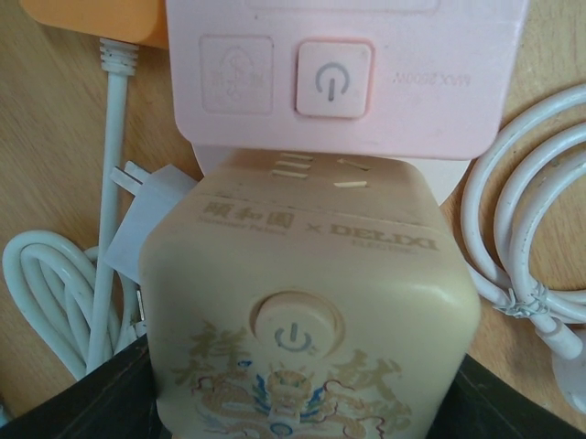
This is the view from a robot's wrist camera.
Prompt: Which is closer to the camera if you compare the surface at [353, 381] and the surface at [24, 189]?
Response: The surface at [353, 381].

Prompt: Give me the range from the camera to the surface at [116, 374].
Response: Roughly 64 millimetres.

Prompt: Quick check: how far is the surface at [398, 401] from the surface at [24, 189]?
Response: Roughly 197 millimetres.

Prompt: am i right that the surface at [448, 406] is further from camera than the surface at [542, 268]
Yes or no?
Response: No.

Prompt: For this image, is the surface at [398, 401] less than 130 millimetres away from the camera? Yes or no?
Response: Yes.

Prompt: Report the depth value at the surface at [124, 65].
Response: Roughly 137 millimetres.

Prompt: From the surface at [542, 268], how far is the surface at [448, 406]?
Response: Roughly 126 millimetres.

